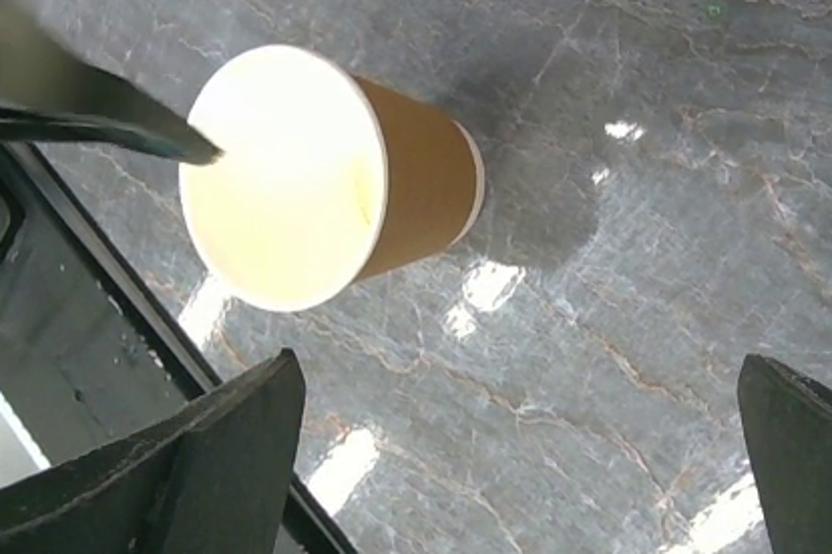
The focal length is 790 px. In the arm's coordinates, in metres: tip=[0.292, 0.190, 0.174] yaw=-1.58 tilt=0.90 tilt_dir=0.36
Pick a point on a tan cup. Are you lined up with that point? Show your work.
Tan cup: at (342, 181)
Where the gripper would land if it went straight down: (698, 304)
Error right in the picture ≈ -0.152 m
Error up in the picture ≈ 0.050 m
Picture right, in the arm's axes = (cos(yaw), sin(yaw)) = (cos(-1.58), sin(-1.58)) = (-0.009, -1.000)
Picture up, in the arm's axes = (-sin(yaw), cos(yaw)) = (1.000, -0.009)
Move = error right × picture right + error up × picture up = -0.152 × (-0.009, -1.000) + 0.050 × (1.000, -0.009) = (0.051, 0.152) m
Goal = tip + move = (0.292, 0.190) + (0.051, 0.152) = (0.343, 0.342) m
Distance to move = √(0.051² + 0.152²) = 0.160 m
Lined up (within 0.02 m)? 0.160 ≥ 0.02, so no
